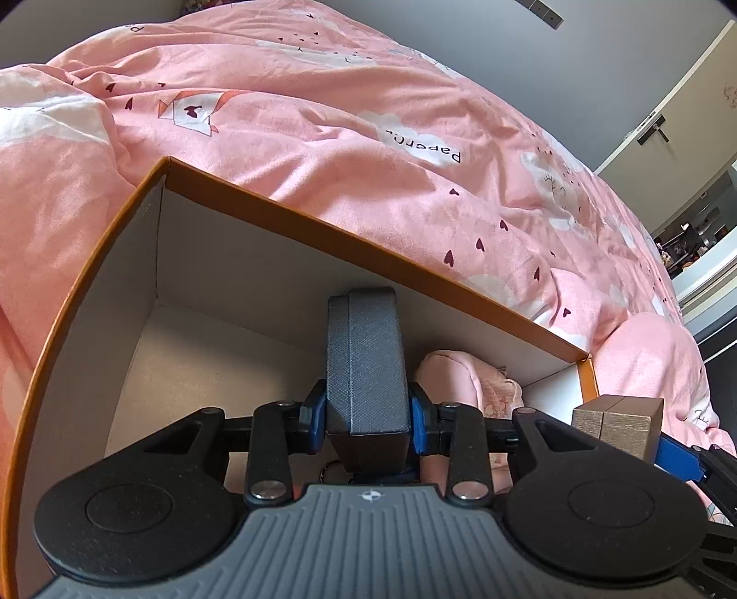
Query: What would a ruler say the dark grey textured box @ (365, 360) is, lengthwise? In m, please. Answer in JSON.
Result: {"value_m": 0.090}
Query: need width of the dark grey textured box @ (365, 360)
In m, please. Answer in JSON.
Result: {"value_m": 0.032}
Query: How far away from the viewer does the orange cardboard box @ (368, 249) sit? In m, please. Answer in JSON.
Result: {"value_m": 0.150}
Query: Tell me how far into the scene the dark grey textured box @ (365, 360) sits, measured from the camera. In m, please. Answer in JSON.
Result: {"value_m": 0.140}
